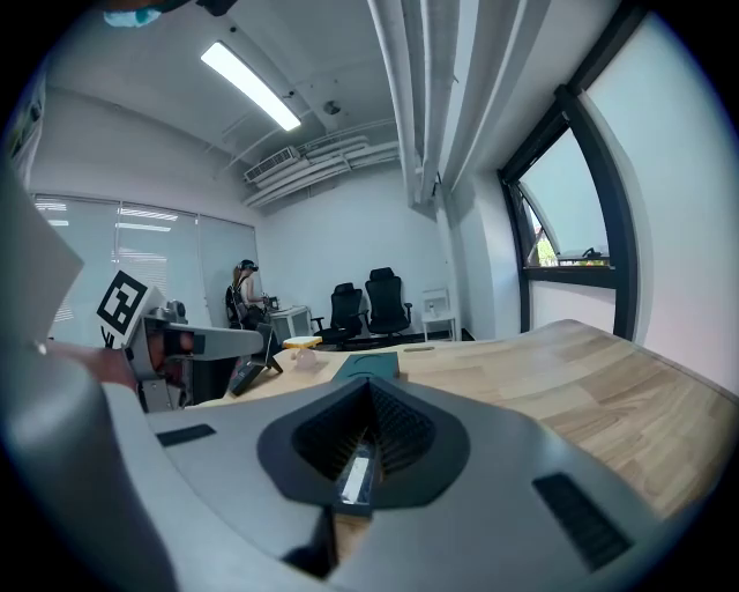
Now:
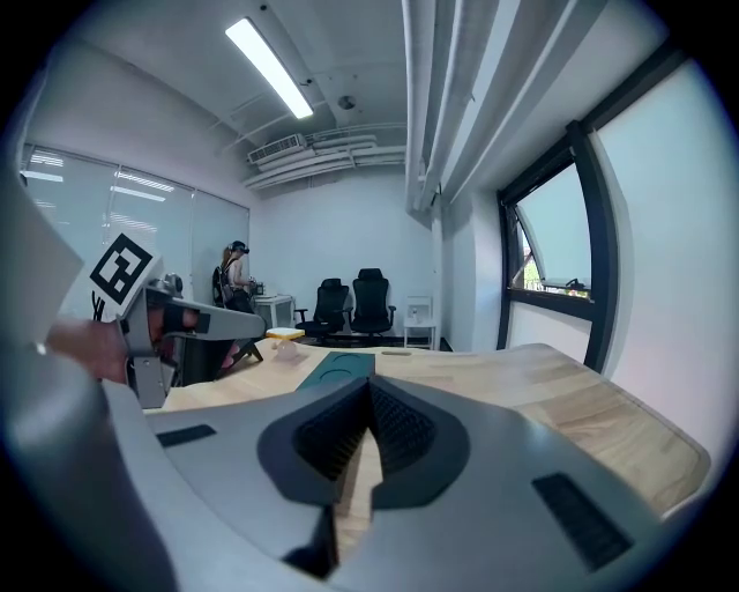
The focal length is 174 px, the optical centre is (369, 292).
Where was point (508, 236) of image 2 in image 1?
[516, 214]
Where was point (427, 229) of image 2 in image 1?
[432, 220]
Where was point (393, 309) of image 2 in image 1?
[409, 306]
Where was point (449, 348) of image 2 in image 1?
[472, 338]
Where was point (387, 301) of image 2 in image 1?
[402, 298]
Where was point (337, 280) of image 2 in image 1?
[349, 284]
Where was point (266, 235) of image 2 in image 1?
[273, 250]
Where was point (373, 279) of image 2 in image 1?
[385, 278]
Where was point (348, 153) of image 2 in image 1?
[341, 157]
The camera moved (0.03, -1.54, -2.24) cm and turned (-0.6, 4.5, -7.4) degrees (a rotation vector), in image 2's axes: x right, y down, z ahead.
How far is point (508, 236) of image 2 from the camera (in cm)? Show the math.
Match in image 1: (516, 214)
Lens distortion: too large to triangulate
Depth ≈ 124.1 cm
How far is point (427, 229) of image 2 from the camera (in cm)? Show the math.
Match in image 1: (432, 220)
Lens distortion: small
Corrected for the turn = (432, 220) rotated by (0.6, -4.5, 7.4) degrees = (426, 227)
Disparity in y = 227 - 229 = -2 px, too small to triangulate
Depth ≈ 246.1 cm
